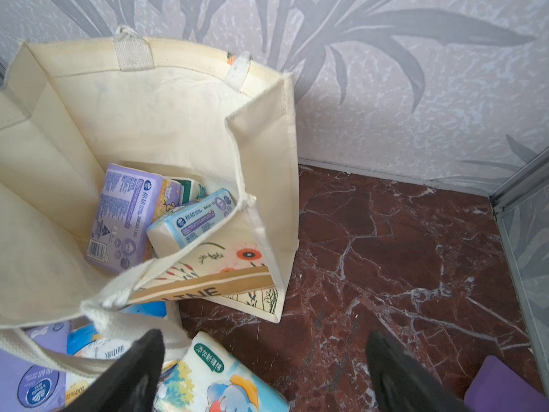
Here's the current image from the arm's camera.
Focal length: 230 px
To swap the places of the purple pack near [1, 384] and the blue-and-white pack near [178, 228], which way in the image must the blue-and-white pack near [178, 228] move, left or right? Left
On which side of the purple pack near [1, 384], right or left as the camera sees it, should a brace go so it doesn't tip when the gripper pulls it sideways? Right
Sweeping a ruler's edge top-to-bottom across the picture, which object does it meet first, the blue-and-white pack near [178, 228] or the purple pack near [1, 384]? The blue-and-white pack
